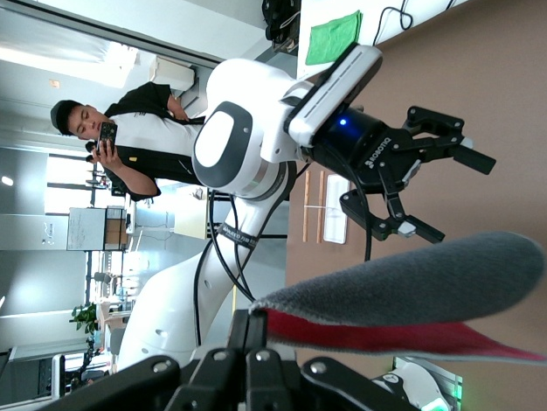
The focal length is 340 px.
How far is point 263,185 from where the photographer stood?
17.56 inches

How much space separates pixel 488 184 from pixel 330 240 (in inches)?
22.09

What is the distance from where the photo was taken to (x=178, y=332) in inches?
17.79

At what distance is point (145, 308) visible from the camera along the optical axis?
18.25 inches

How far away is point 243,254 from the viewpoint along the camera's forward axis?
1.615 feet

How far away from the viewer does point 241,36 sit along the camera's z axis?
8.953ft

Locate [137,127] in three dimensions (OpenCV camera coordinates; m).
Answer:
(-0.756, -0.434, 1.879)

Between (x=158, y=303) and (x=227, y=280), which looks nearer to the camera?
(x=158, y=303)

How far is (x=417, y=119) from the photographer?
0.382 metres

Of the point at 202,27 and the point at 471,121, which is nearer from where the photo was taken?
the point at 471,121

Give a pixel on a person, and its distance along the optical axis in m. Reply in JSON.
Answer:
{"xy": [124, 137], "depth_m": 1.862}

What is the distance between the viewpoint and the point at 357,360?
42.66 inches

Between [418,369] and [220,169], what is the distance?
31.76 inches

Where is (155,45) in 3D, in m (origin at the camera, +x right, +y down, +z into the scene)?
(-0.388, -0.525, 1.112)

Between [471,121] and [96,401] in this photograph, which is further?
[471,121]

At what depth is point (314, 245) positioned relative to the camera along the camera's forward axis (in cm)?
131.5

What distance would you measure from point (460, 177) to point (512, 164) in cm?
11.9

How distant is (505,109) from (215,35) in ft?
8.207
